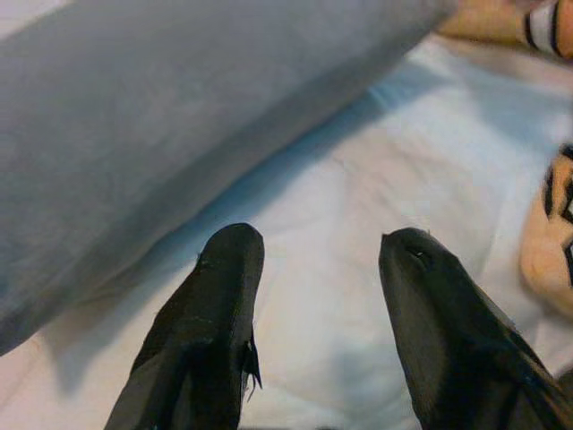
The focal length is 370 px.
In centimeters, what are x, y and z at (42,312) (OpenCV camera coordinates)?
(-13.6, 5.3, 20.3)

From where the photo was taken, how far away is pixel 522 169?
0.29 metres

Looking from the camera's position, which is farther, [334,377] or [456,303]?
[334,377]

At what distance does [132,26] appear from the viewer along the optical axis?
0.23m

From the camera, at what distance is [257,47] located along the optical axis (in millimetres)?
238

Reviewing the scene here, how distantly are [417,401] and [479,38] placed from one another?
417 millimetres

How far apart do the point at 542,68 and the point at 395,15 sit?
0.18 m

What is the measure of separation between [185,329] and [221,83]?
0.20 meters

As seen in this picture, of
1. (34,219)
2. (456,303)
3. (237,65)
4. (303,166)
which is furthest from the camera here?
(303,166)

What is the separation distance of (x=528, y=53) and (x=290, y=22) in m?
0.27

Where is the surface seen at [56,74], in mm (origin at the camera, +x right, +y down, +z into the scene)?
(-138, -84, 218)

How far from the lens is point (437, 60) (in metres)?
0.39

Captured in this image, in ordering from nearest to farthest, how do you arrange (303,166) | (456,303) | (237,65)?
(456,303), (237,65), (303,166)

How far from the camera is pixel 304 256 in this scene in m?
0.28

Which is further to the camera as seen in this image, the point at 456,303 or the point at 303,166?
the point at 303,166

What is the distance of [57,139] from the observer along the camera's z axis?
7.94 inches

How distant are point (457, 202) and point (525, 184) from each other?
0.05m

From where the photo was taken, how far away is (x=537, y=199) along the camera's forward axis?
279mm

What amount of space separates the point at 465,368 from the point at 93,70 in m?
0.24

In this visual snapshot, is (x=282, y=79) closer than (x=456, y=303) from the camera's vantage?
No

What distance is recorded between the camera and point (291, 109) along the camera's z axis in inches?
10.07

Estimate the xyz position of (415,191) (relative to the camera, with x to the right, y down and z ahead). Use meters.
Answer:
(0.103, -0.020, 0.302)

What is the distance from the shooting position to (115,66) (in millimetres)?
220
